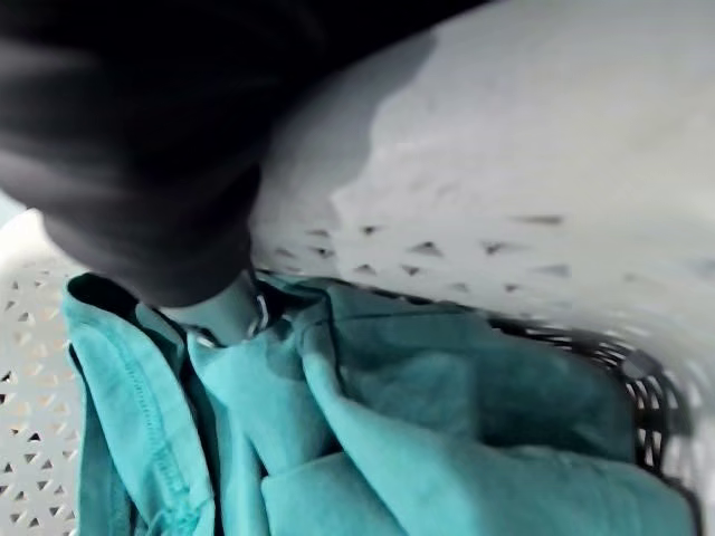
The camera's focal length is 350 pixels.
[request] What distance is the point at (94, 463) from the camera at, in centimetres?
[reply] 14.1 cm
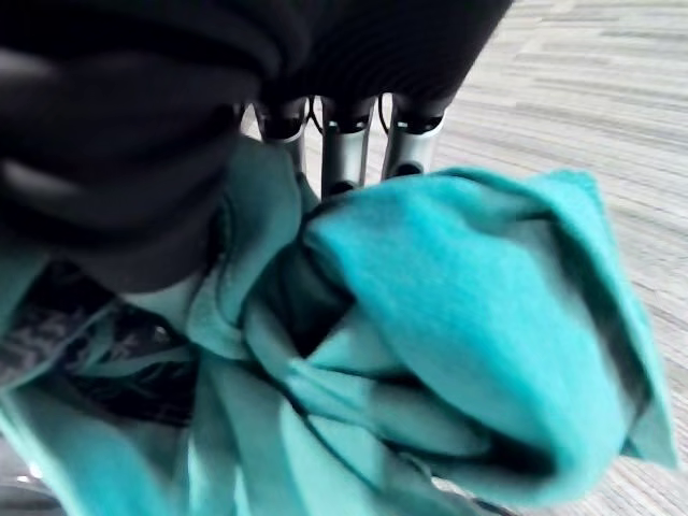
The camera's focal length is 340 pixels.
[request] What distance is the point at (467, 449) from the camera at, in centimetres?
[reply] 7.0 cm
